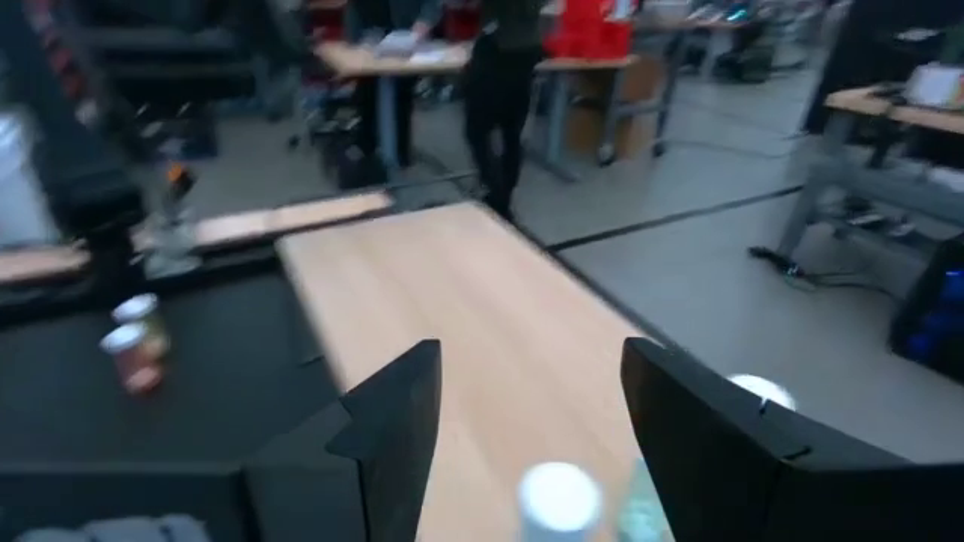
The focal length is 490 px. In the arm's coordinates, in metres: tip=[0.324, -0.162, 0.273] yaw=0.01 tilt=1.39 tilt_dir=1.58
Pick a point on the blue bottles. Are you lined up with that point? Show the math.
Blue bottles: at (561, 497)
Going straight down, the gripper lands: below the picture
Gap right in the picture ≈ 0.018 m
Gap up in the picture ≈ 0.018 m
Picture right, in the arm's axes = (cos(yaw), sin(yaw)) = (cos(0.01), sin(0.01)) = (1.000, 0.010)
Picture up, in the arm's axes = (-sin(yaw), cos(yaw)) = (-0.010, 1.000)
Move = gap right * picture right + gap up * picture up = 0.018 * (1.000, 0.010) + 0.018 * (-0.010, 1.000) = (0.018, 0.018) m
New position = tip + move = (0.324, -0.162) + (0.018, 0.018) = (0.342, -0.144) m
Distance to move = sqrt(0.018^2 + 0.018^2) = 0.025 m
Lined up (within 0.02 m)? 0.025 >= 0.02, so no
